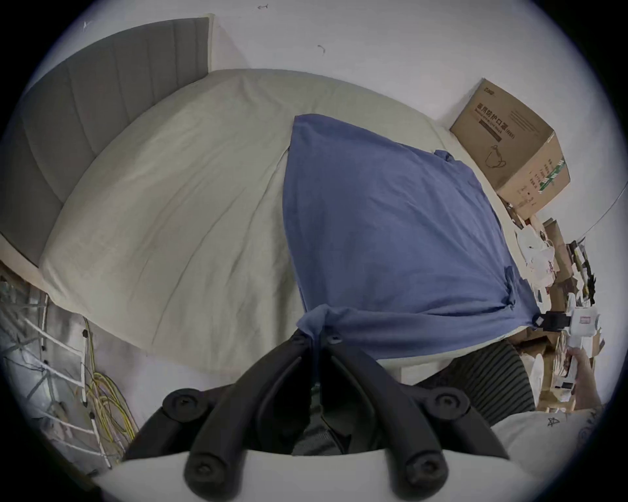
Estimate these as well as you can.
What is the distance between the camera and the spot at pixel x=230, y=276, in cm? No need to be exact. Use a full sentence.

Measured from the camera, the spot at pixel x=230, y=276 is 19 centimeters away.

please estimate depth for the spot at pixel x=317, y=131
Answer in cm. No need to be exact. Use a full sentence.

The camera sees the spot at pixel x=317, y=131 at a depth of 34 centimeters.

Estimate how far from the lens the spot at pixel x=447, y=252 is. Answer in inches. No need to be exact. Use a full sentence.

Measured from the camera, the spot at pixel x=447, y=252 is 10 inches away.

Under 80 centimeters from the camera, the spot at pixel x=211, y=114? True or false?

True

